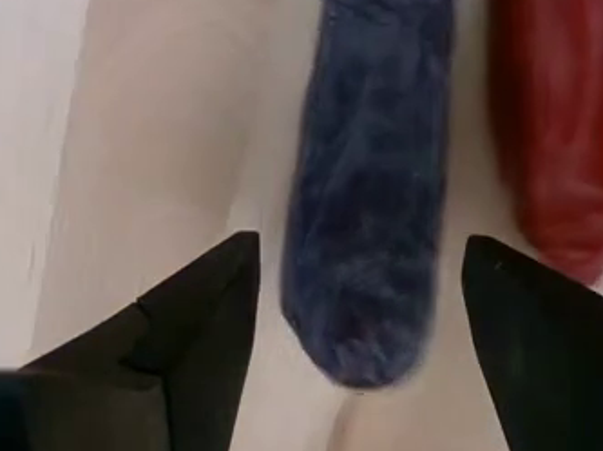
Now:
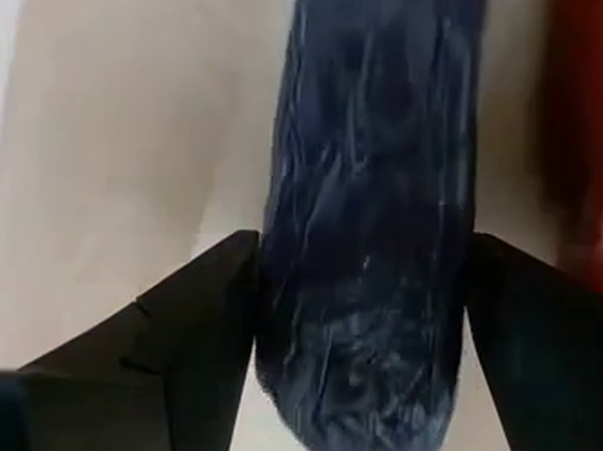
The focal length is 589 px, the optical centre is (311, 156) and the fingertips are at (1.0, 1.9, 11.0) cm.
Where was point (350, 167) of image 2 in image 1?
[357, 149]
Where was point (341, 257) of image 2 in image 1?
[347, 216]
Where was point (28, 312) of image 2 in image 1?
[87, 290]
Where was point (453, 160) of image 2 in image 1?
[429, 144]
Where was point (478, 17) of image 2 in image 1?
[448, 43]
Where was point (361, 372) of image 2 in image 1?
[362, 302]
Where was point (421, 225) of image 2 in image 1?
[404, 190]
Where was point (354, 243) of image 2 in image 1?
[356, 205]
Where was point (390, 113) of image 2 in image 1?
[386, 110]
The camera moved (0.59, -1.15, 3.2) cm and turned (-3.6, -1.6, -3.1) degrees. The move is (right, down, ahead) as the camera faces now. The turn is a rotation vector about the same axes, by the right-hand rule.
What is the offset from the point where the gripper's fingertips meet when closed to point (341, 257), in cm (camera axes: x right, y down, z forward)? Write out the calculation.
Same point in image 1: (347, 216)
Lens distortion: small
With the camera's turn undone = (347, 216) rotated by (3.6, 1.6, 3.1) degrees = (361, 181)
Parallax in y = 181 − 257 = -76 px
Pixels from centre = 181 − 156 = 25 px
Depth = (focal length × move down − pixels from centre × move ahead) / parallax = (589 × (-1.15) − 25 × 3.2) / (-76) = (-677.35 − 80) / (-76) = -757.35 / (-76) = 10.0 cm
Right of the camera = (x − centre x) × depth / focal length = (341 − 311) × 10.0 / 589 = 0.5 cm
Down from the camera = (y − centre y) × depth / focal length = (257 − 156) × 10.0 / 589 = 1.7 cm
From the fingertips = (right, down, depth) − fingertips = (0.5, 1.7, 10.0) − (1.0, 1.9, 11.0) = (-0.5, -0.2, -1.0) cm
If I closed now, would that point be between the fingertips? yes
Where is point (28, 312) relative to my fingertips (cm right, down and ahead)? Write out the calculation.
Same point in image 1: (87, 290)
Lens distortion: small
With the camera's turn undone = (87, 290) rotated by (3.6, 1.6, 3.1) degrees = (102, 239)
Parallax in x = 102 − 28 = 74 px
Pixels from centre = 102 − 311 = -209 px
Depth = (focal length × move right − pixels from centre × move ahead) / parallax = (589 × 0.59 − (-209) × 3.2) / 74 = (347.51 − (-668.8)) / 74 = 1016.31 / 74 = 13.7 cm
Right of the camera = (x − centre x) × depth / focal length = (28 − 311) × 13.7 / 589 = -6.6 cm
Down from the camera = (y − centre y) × depth / focal length = (312 − 156) × 13.7 / 589 = 3.6 cm
From the fingertips = (right, down, depth) − fingertips = (-6.6, 3.6, 13.7) − (1.0, 1.9, 11.0) = (-7.6, 1.7, 2.7) cm
If I closed now, would that point be between the fingertips? no
